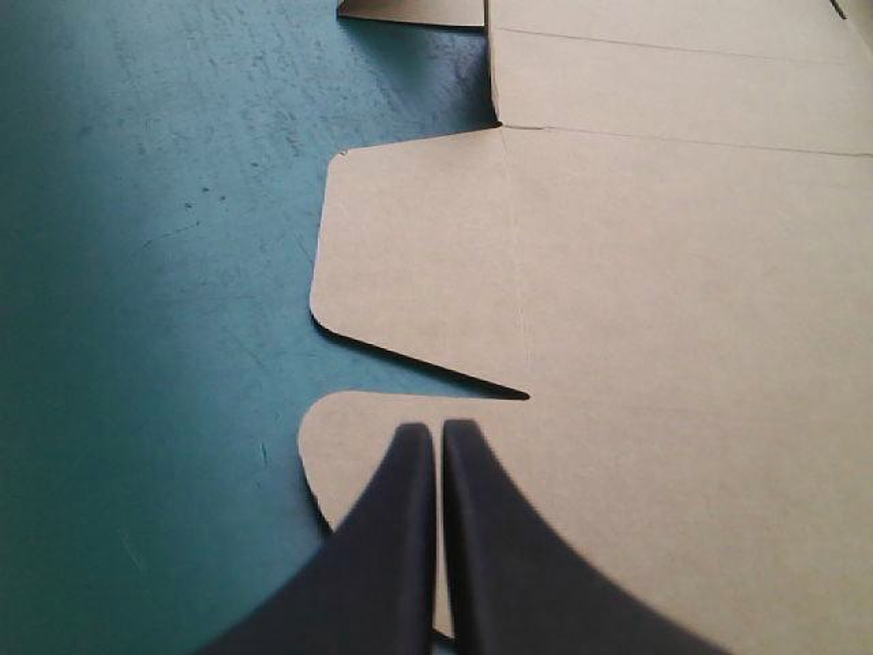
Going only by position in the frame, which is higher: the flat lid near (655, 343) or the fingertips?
The flat lid near (655, 343)
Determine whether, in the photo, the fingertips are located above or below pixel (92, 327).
Below
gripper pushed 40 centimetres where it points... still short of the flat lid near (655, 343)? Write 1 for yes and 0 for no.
0
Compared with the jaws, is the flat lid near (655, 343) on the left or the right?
Right
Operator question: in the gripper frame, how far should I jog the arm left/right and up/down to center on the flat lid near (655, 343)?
Right: 10.6 centimetres; down: 6.2 centimetres
